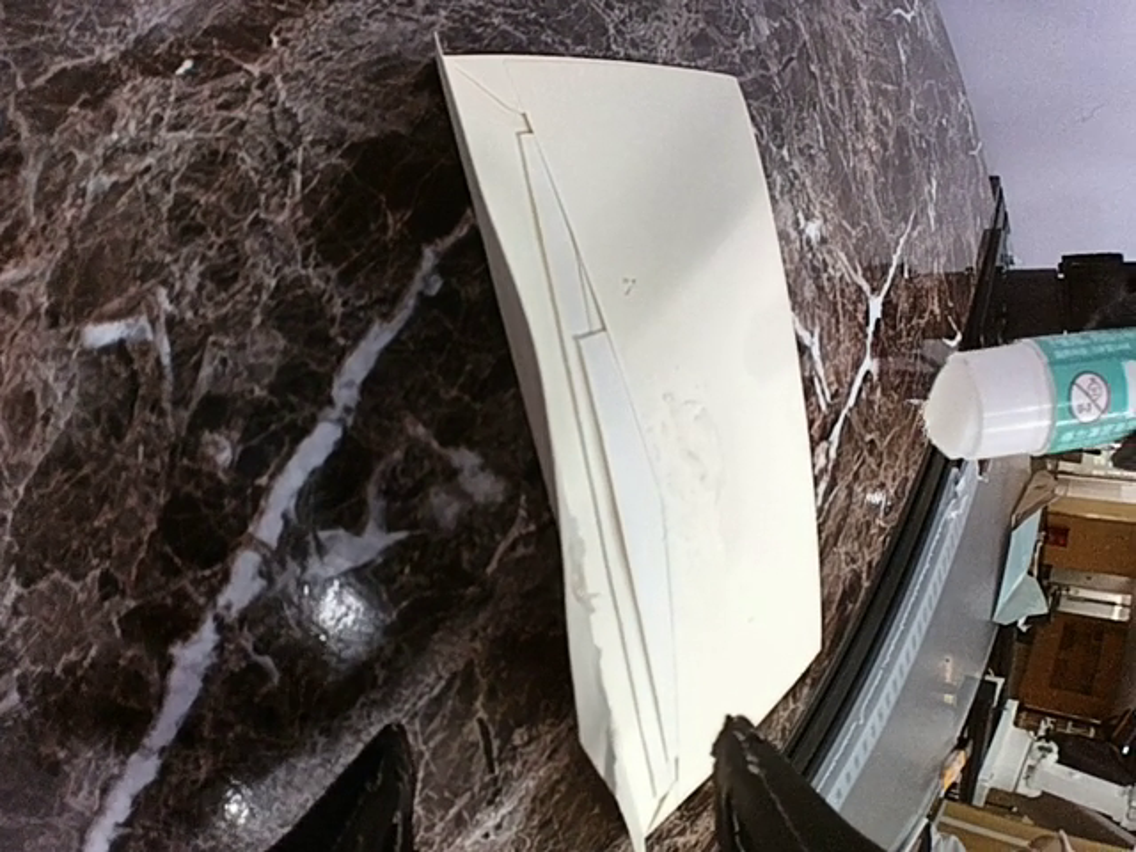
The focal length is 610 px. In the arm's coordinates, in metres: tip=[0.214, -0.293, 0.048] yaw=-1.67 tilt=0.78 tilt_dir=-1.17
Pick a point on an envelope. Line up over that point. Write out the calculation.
Envelope: at (613, 173)
Where the gripper would land: (456, 680)
Offset right in the picture ≈ 0.044 m
Offset up in the picture ≈ 0.111 m
Picture right, in the arm's axes = (cos(yaw), sin(yaw)) = (cos(-1.67), sin(-1.67)) = (-0.099, -0.995)
Picture up, in the arm's axes = (-sin(yaw), cos(yaw)) = (0.995, -0.099)
Move = offset right × picture right + offset up × picture up = 0.044 × (-0.099, -0.995) + 0.111 × (0.995, -0.099) = (0.106, -0.055) m
Goal = tip + move = (0.214, -0.293) + (0.106, -0.055) = (0.320, -0.348) m
Length of the move = √(0.106² + (-0.055)²) = 0.119 m
Lined up before the move (within 0.02 m)? 0.119 ≥ 0.02, so no
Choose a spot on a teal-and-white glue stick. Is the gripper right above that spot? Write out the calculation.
Teal-and-white glue stick: at (1042, 394)
Where the gripper would land: (456, 680)
Offset right in the picture ≈ 0.064 m
Offset up in the picture ≈ 0.059 m
Picture right, in the arm's axes = (cos(yaw), sin(yaw)) = (cos(-1.67), sin(-1.67)) = (-0.099, -0.995)
Picture up, in the arm's axes = (-sin(yaw), cos(yaw)) = (0.995, -0.099)
Move = offset right × picture right + offset up × picture up = 0.064 × (-0.099, -0.995) + 0.059 × (0.995, -0.099) = (0.052, -0.070) m
Goal = tip + move = (0.214, -0.293) + (0.052, -0.070) = (0.266, -0.363) m
Length of the move = √(0.052² + (-0.070)²) = 0.087 m
Lined up (within 0.02 m)? 0.087 ≥ 0.02, so no
